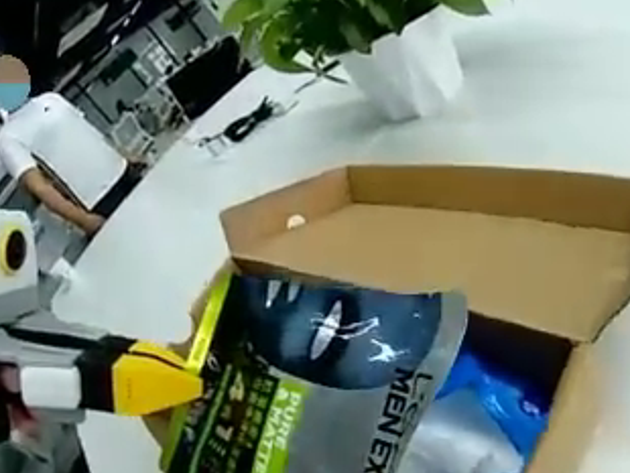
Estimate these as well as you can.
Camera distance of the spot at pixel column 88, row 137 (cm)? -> 152.5 centimetres.
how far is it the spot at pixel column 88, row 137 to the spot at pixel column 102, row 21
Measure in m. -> 5.320 metres.
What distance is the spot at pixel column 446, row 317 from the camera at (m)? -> 0.133 metres.
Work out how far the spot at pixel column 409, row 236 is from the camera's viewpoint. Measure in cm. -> 31.6 centimetres.
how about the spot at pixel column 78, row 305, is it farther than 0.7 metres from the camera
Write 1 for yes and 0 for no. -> 1
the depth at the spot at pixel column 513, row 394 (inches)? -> 6.9 inches.
